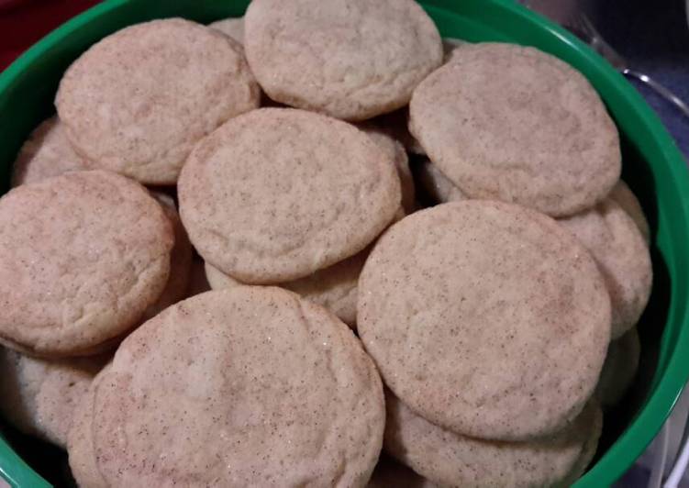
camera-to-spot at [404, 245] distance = 11.7 inches
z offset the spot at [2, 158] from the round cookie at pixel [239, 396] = 2.5 inches
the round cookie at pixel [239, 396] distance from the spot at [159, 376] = 0.9 inches
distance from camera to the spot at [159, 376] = 10.9 inches
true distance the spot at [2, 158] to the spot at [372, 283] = 5.4 inches
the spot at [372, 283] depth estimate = 11.6 inches
